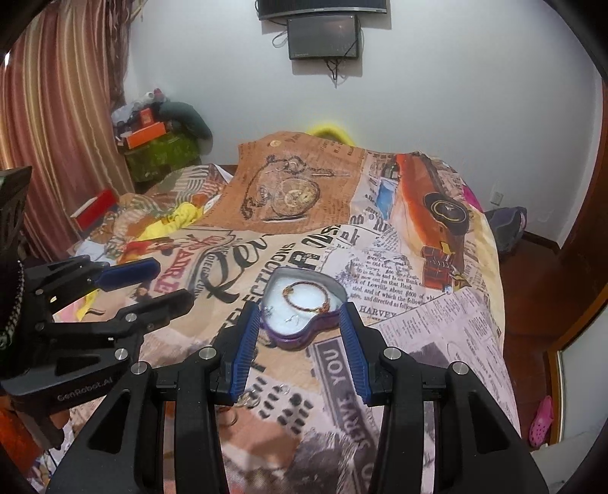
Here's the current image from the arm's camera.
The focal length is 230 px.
Question: How much extra distance from the camera does the point at (384, 321) have compared with the point at (342, 399)?
1. 13.2cm
2. 6.9cm
Answer: 2. 6.9cm

Question: How much extra distance from the camera does the point at (288, 61) have compared with the point at (223, 378)?
1. 99.6cm
2. 70.2cm
Answer: 1. 99.6cm

Question: How much extra distance from the camera does the point at (183, 195) have compared with the point at (372, 167)?
1. 13.2cm
2. 25.5cm
Answer: 2. 25.5cm

